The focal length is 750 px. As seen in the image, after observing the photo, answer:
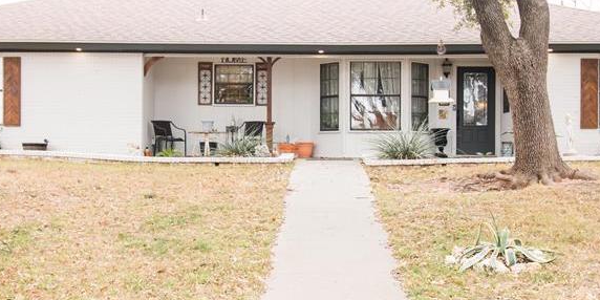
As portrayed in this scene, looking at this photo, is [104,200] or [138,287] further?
[104,200]

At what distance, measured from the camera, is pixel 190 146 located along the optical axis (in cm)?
1795

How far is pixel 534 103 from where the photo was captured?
11268 mm

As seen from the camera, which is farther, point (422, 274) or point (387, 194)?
point (387, 194)

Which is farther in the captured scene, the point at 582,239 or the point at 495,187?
the point at 495,187

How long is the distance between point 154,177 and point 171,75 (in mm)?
5887

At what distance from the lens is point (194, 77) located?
18.1m

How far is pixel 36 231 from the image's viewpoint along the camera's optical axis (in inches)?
335

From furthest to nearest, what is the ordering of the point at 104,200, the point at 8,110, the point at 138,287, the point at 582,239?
the point at 8,110
the point at 104,200
the point at 582,239
the point at 138,287

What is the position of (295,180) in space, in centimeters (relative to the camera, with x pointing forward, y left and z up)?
(1291, 8, -53)

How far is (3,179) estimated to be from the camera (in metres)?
11.3

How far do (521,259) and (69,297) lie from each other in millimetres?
4230

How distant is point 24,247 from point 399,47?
1054 centimetres

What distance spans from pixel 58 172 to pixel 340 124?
6786mm

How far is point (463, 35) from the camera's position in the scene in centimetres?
1723

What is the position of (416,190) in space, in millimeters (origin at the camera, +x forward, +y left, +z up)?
(11599, -1813, -626)

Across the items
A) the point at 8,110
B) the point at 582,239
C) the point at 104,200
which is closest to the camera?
the point at 582,239

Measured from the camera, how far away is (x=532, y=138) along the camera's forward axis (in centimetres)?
1123

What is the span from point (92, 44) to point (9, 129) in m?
2.79

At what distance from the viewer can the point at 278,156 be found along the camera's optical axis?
50.8 ft

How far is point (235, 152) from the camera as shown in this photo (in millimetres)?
15563

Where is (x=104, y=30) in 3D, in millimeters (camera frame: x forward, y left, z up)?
(17237, 4473, 2721)

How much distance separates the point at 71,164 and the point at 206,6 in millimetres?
6846
